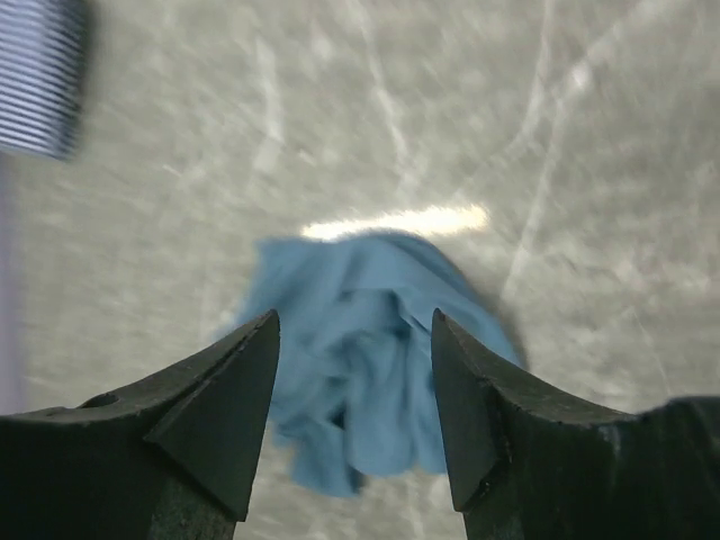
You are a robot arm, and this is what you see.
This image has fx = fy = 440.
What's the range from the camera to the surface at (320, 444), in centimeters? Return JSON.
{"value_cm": 41.0}
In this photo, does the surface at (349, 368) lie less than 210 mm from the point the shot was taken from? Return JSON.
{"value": false}
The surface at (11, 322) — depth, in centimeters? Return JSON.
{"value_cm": 63.7}
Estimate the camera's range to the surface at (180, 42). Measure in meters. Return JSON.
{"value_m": 0.472}
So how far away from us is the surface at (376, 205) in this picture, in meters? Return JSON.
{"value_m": 0.384}
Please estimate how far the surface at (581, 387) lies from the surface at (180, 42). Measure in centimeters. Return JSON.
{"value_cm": 51.0}
